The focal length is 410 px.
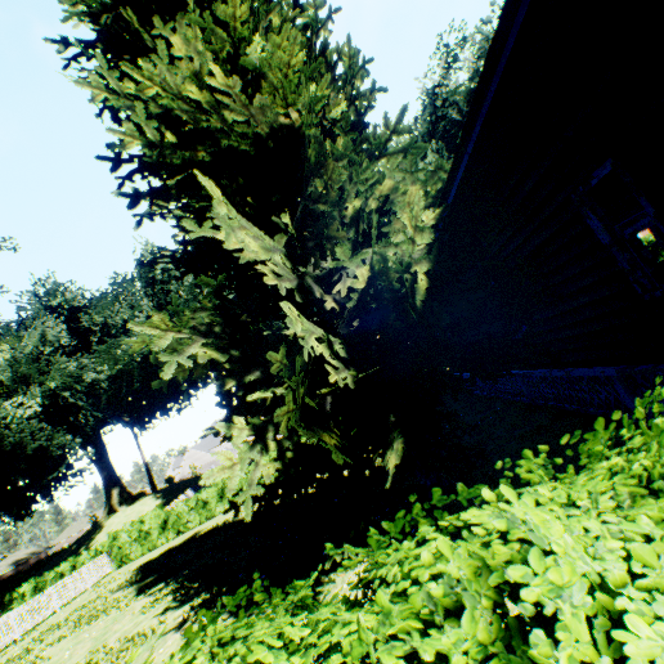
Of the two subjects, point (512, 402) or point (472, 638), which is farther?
point (512, 402)

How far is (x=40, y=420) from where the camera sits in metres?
37.5

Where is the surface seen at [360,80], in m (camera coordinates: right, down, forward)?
(0.66, -5.85, 9.48)

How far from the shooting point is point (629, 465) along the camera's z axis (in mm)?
1720

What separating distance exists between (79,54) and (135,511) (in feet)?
160

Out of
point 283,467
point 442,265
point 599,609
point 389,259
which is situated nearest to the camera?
point 599,609

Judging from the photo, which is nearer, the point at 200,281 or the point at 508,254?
the point at 200,281

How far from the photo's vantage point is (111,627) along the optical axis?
12.7 meters

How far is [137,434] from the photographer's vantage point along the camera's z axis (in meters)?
56.2

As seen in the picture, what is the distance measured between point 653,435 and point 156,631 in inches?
470

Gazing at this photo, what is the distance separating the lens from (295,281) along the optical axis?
7.01m

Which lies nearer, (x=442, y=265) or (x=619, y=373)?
(x=442, y=265)

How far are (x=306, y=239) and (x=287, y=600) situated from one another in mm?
5669

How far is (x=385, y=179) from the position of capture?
25.8 ft

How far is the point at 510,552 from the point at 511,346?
6.48 meters

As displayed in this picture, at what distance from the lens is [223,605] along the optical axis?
30.3 ft

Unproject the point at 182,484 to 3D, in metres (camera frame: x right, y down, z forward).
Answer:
(-18.77, 18.92, 50.99)

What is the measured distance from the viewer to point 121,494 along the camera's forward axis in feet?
167

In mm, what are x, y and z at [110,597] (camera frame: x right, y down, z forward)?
(-9872, 11755, 18101)

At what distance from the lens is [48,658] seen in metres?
13.1

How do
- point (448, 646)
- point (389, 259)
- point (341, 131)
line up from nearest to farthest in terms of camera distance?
1. point (448, 646)
2. point (389, 259)
3. point (341, 131)

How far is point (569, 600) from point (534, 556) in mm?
117

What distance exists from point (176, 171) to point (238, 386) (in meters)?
5.04
